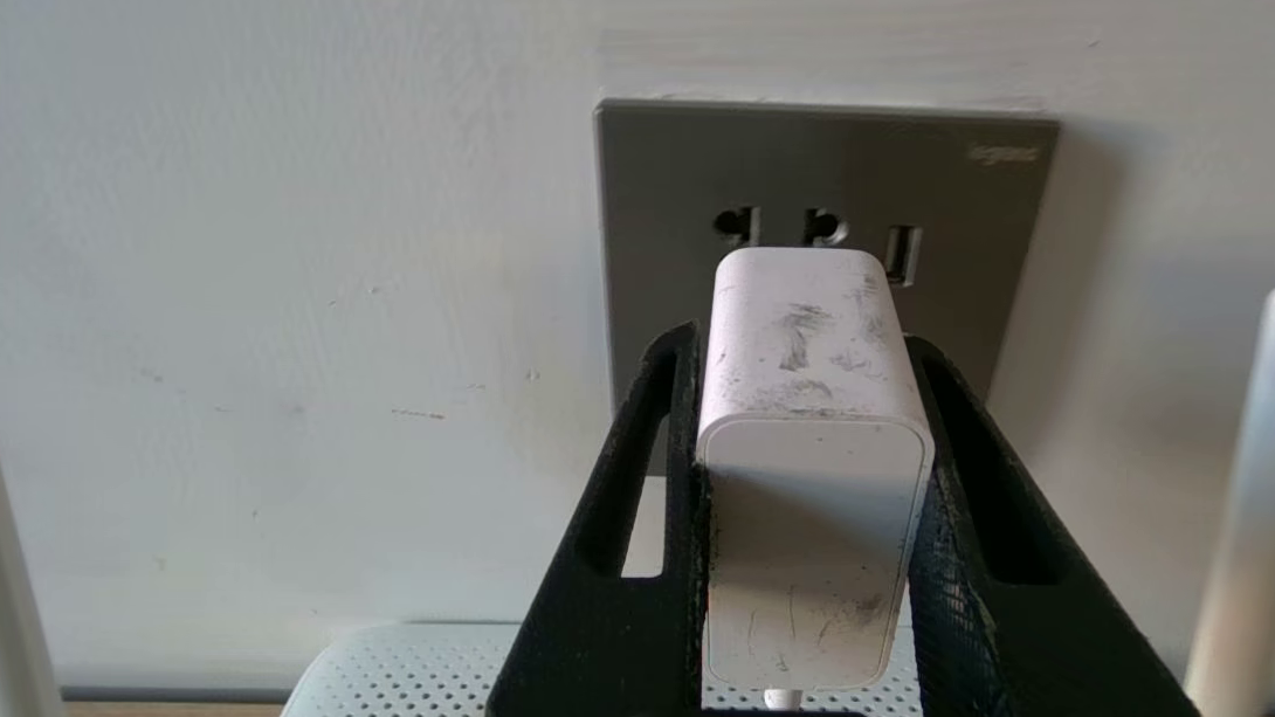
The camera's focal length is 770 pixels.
Is the adapter too wide for the robot's fingers, which open to 0.5 in? Return JSON.
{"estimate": true}
Which way does the dark grey wall socket need to move relative to the camera to reach the adapter, farther or closer? Return JSON.
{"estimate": "closer"}
In this photo, would you say the adapter is down or up from the dark grey wall socket? Return JSON.
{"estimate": "down"}
